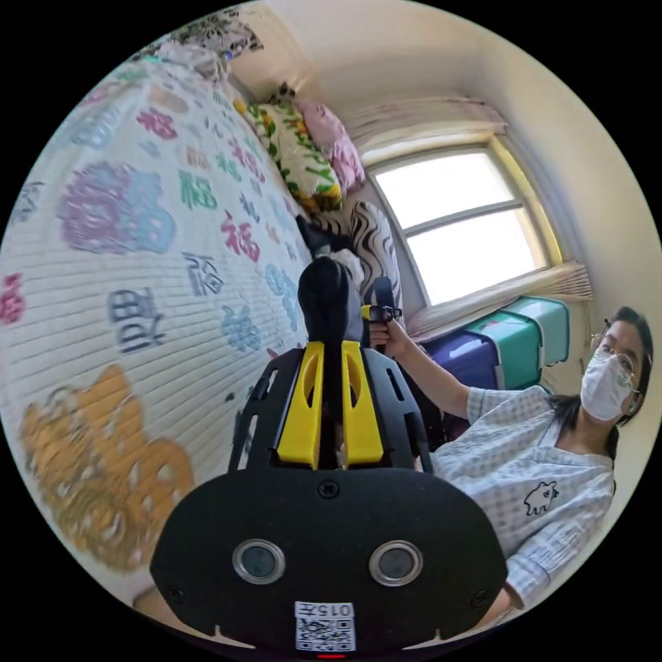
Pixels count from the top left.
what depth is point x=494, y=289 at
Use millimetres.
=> roughly 1461 mm
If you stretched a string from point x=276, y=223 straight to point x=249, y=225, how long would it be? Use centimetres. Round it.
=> roughly 23 cm
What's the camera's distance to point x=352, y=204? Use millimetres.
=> roughly 1484 mm
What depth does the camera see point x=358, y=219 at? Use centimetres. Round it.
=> roughly 127 cm
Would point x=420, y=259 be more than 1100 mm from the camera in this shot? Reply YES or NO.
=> YES
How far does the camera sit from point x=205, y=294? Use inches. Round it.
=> roughly 12 in
